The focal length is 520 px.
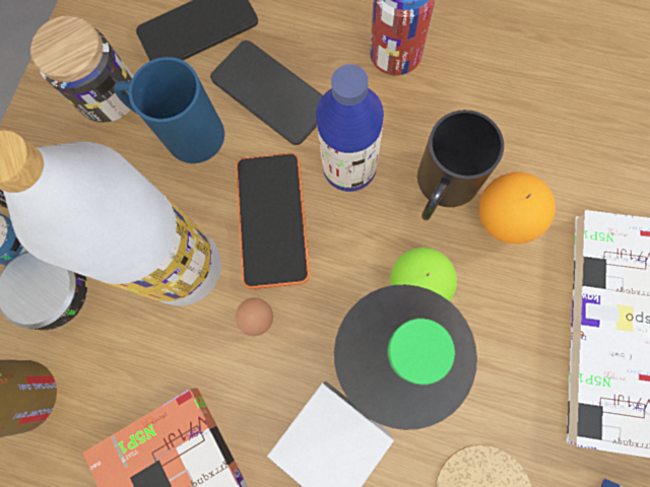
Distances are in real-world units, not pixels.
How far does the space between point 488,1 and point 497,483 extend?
54.9 cm

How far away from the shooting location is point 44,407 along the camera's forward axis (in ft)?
1.735

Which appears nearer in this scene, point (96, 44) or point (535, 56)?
point (96, 44)

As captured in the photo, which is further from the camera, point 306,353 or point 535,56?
point 535,56

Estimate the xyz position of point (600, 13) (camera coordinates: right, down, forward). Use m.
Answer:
(0.333, -0.278, 0.629)

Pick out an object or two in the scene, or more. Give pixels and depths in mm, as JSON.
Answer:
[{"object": "box", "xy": [331, 442], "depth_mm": 458}, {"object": "bottle", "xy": [349, 129], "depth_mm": 454}, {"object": "can", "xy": [40, 293], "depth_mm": 545}]

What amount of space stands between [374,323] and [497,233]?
0.285 m

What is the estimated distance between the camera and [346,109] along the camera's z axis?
0.438 metres

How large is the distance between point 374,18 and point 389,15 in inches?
1.36

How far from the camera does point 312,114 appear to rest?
0.607m

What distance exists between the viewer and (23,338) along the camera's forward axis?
1.873 ft

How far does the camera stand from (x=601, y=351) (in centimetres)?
51.6

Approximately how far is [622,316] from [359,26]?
44.1cm

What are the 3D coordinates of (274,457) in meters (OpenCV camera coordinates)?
(-0.044, 0.187, 0.458)

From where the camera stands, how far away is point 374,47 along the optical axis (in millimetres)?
590

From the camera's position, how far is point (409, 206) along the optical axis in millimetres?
585

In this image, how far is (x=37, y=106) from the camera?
63.6 centimetres
